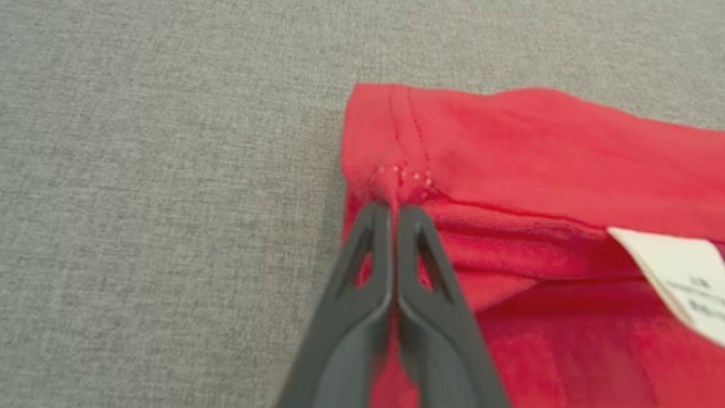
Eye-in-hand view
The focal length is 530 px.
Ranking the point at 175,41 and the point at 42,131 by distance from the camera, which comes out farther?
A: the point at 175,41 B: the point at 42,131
A: the point at 175,41

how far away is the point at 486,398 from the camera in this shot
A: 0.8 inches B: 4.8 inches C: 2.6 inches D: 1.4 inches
C: 2.6 inches

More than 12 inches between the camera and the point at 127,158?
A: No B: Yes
A: No

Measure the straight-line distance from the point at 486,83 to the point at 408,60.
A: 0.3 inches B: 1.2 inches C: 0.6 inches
B: 1.2 inches

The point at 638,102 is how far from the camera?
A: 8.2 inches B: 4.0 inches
A: 8.2 inches

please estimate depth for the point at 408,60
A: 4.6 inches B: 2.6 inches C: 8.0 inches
C: 8.0 inches

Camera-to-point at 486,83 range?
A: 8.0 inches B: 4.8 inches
A: 8.0 inches

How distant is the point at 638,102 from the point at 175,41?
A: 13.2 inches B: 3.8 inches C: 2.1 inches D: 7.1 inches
D: 7.1 inches

